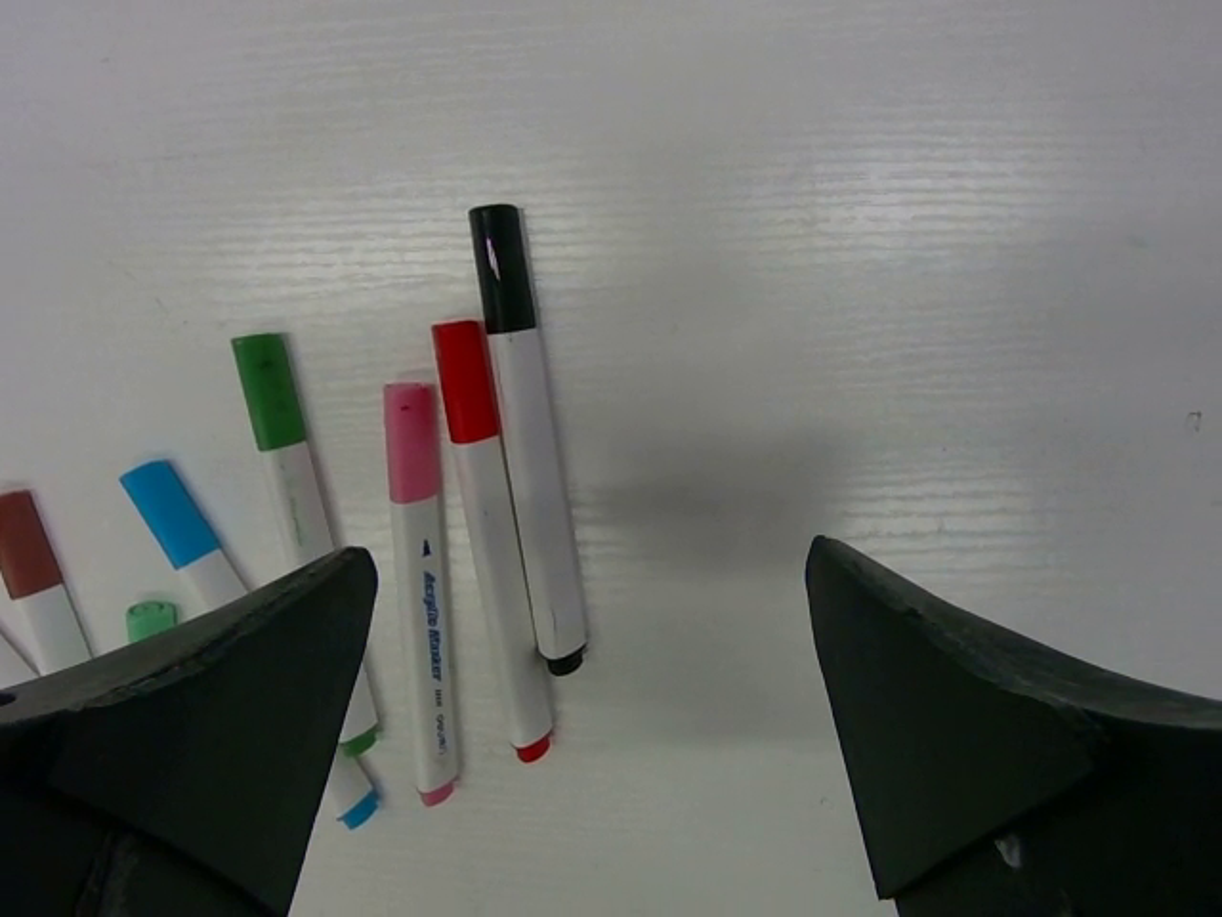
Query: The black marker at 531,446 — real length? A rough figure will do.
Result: around 5 in
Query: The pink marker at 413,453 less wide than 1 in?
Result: yes
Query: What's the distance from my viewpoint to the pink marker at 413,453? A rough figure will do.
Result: around 8 in
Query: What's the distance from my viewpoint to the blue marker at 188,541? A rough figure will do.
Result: around 8 in
